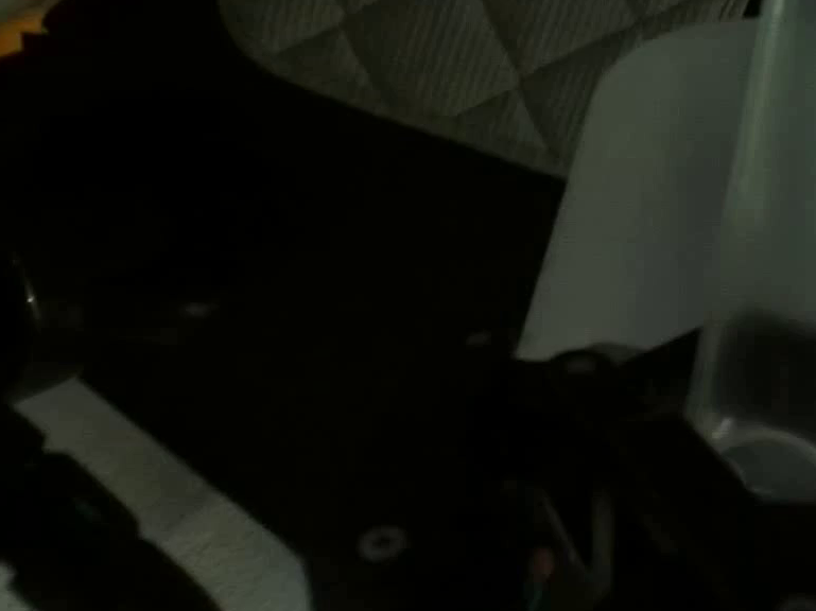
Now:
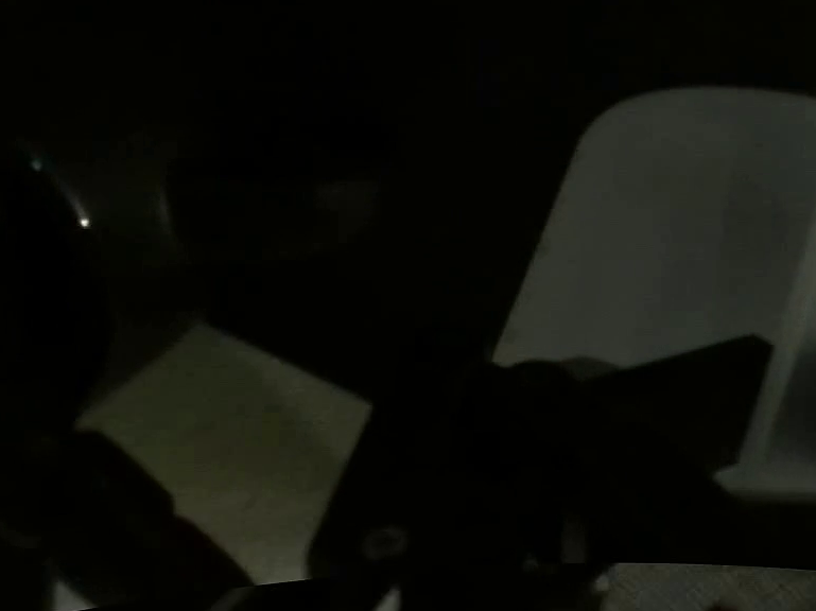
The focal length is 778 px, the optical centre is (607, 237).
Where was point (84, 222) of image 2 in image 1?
[30, 299]
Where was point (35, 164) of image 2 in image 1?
[13, 261]
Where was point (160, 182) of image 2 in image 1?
[82, 284]
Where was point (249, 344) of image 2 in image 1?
[117, 406]
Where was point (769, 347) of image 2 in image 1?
on the gripper
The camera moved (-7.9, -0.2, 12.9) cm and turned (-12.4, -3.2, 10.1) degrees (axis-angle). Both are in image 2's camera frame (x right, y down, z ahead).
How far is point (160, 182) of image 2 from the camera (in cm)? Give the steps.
Same point in image 1: (82, 284)
Lens distortion: small
With the camera's turn undone = (82, 284) rotated by (12.4, 3.2, -10.1) degrees = (145, 202)
Parallax in y = 202 - 182 = 20 px
Pixels from centre = 202 - 237 = -35 px
Depth = (focal length × move down - pixels from centre × move ahead) / parallax = (778 × (-0.2) - (-35) × 12.9) / 20 = (-155.6 - (-451.5)) / 20 = 295.9 / 20 = 14.8 cm
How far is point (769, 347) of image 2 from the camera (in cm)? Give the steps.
Same point in image 1: it moves with the camera, so can't triangulate
Depth ≈ 13.0 cm
